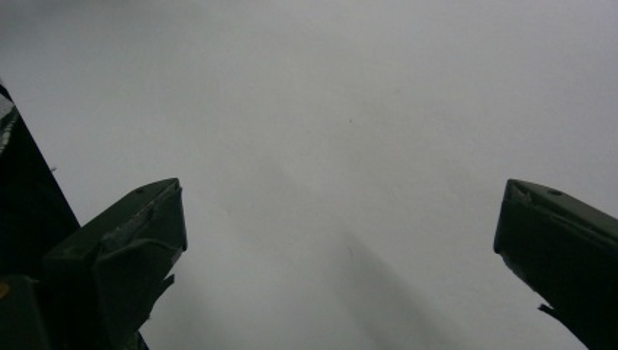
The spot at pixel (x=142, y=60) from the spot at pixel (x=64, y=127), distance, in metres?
0.070 metres

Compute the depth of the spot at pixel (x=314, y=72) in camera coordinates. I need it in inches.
8.4 inches

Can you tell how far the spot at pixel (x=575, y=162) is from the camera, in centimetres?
16.9 centimetres

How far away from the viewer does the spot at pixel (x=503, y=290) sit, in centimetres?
14.2 centimetres

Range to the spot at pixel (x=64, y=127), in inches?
8.2 inches

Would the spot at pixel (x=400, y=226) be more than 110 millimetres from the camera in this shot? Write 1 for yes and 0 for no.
1

